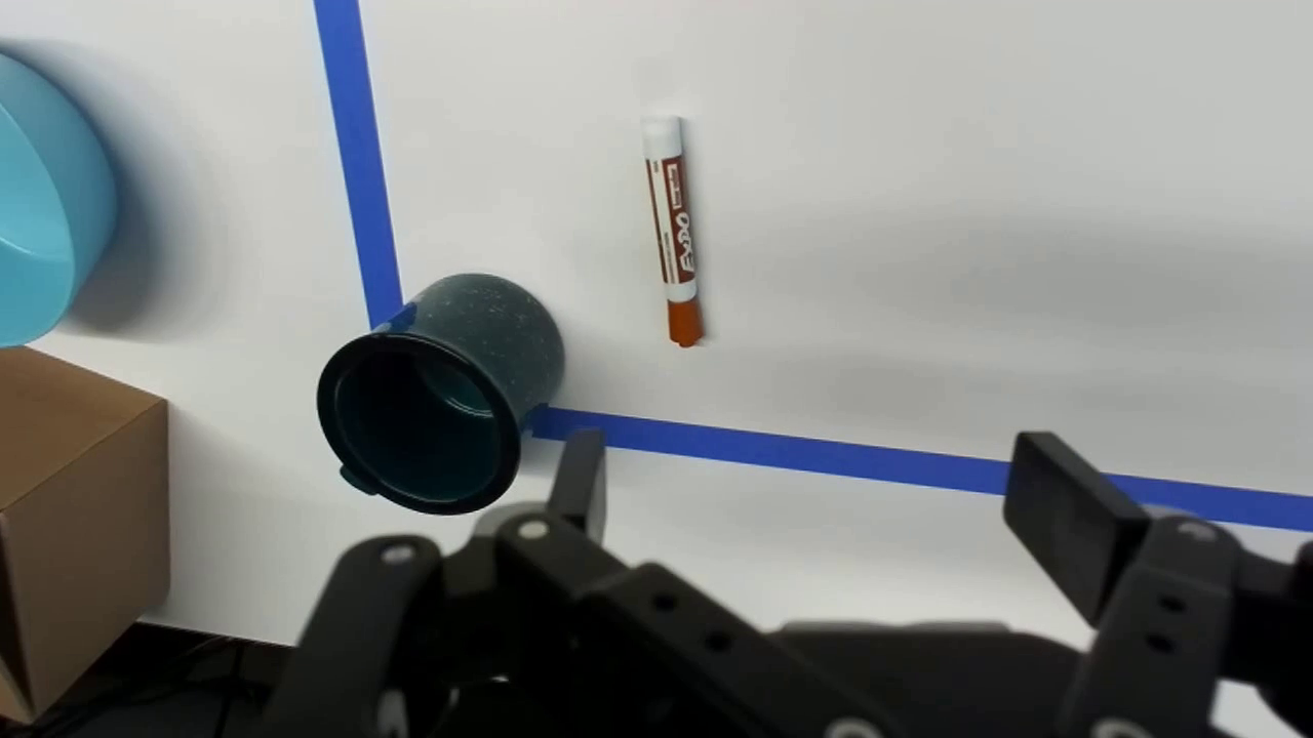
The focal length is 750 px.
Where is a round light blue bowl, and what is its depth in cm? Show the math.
Pixel: (87, 195)
Endpoints: (58, 87), (58, 323)
Span in the image = 323 - 87 = 236 px
Real span ≈ 12.6 cm
Depth = focal length * real span / span in the image = 750 * 12.6 / 236 = 40.0 cm
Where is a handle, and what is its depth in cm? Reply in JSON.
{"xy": [358, 479], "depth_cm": 38.7}
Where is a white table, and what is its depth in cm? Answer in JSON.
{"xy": [923, 206], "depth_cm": 36.0}
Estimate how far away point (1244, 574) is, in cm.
11.0
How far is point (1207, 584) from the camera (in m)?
0.096
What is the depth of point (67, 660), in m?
0.506
